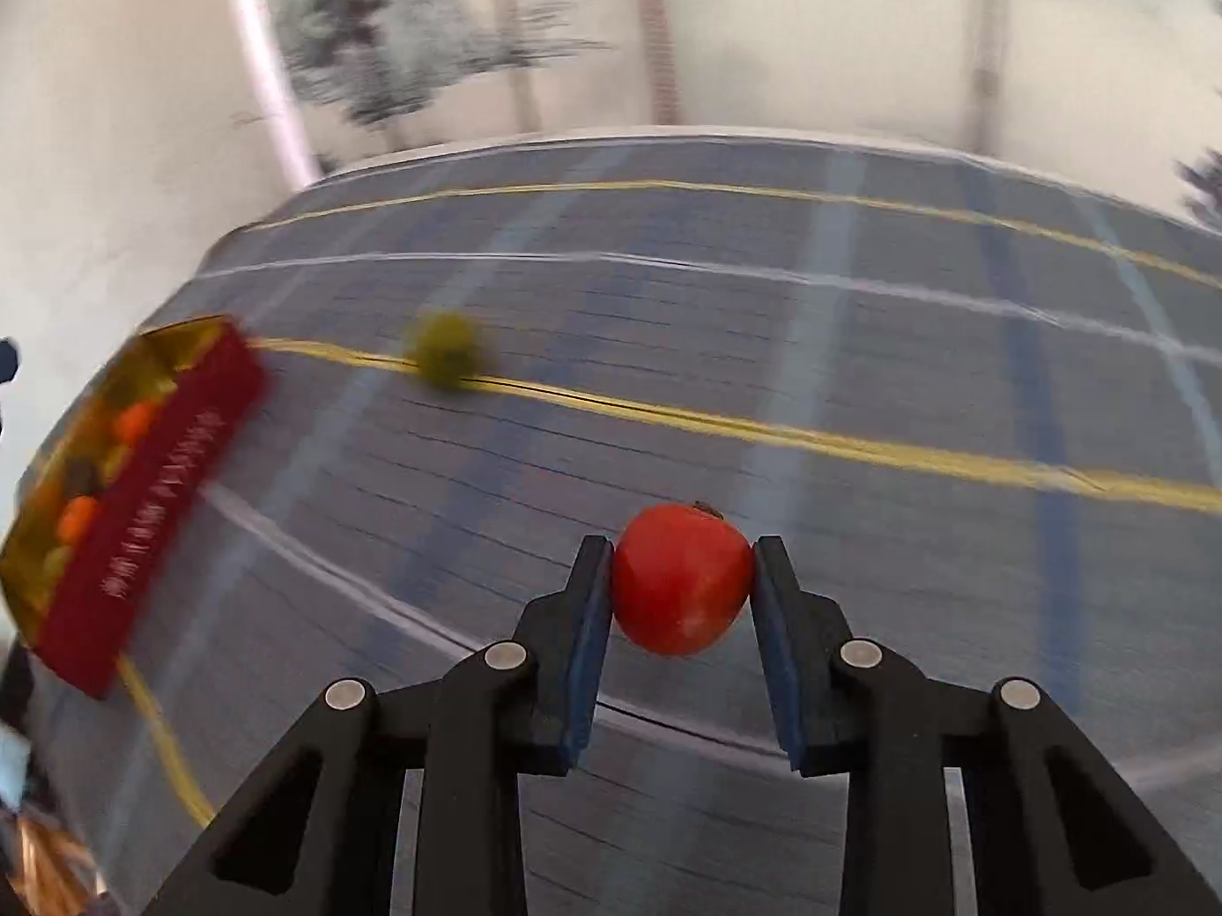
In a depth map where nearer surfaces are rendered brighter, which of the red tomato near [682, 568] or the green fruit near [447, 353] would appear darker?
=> The green fruit
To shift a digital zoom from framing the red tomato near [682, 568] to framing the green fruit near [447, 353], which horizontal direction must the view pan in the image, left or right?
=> Left
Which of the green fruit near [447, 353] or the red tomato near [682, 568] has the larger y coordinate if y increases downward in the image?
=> The red tomato
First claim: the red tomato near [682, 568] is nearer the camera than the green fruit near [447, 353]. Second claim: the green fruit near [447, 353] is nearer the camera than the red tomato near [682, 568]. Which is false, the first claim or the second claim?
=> The second claim
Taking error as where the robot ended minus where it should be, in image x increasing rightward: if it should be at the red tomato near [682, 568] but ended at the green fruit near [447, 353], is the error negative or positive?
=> Negative
